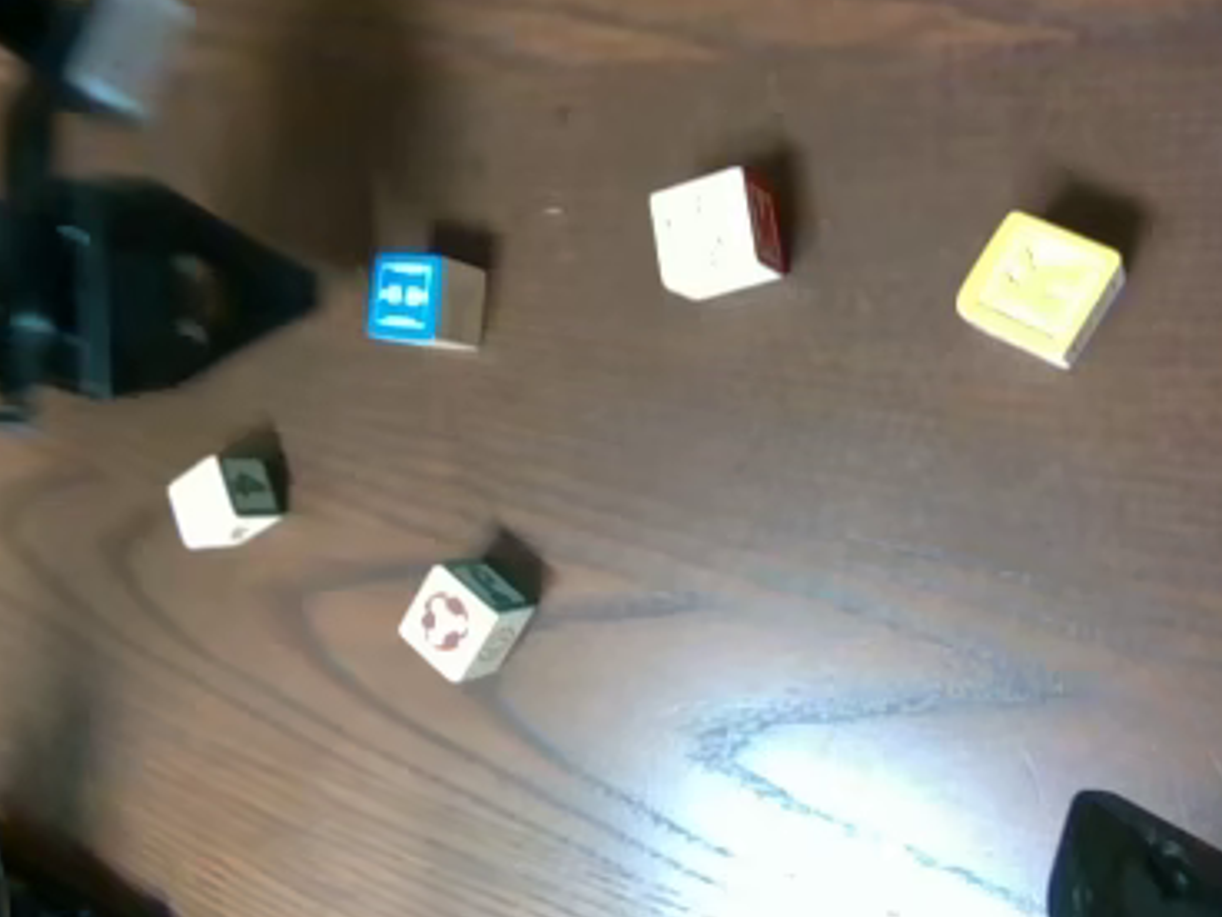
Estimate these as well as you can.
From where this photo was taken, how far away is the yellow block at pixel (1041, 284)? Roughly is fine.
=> 28 cm.
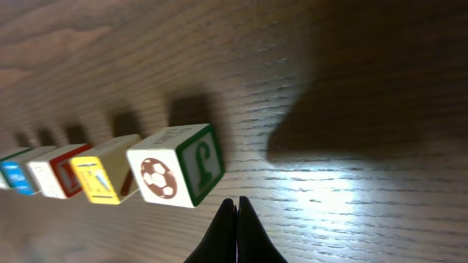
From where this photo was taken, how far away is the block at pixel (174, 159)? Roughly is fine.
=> 10 cm.
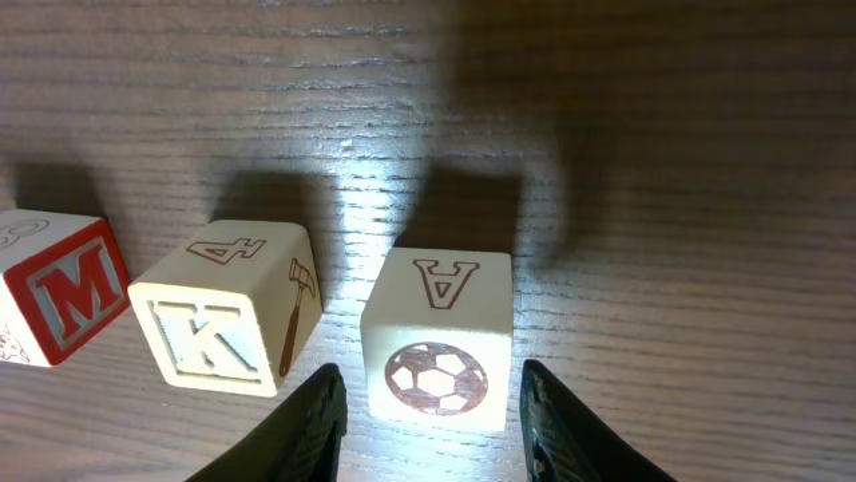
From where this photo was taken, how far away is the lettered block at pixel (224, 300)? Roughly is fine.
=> 9 cm.
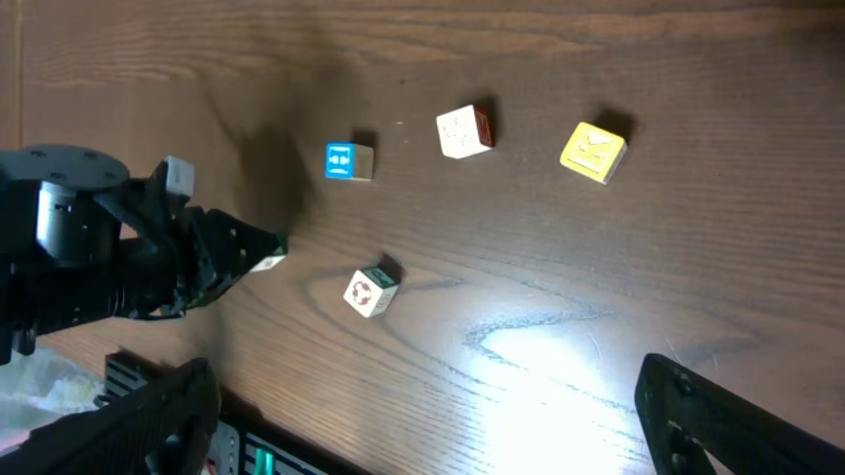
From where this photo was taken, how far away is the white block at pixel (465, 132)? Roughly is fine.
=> 31 cm.
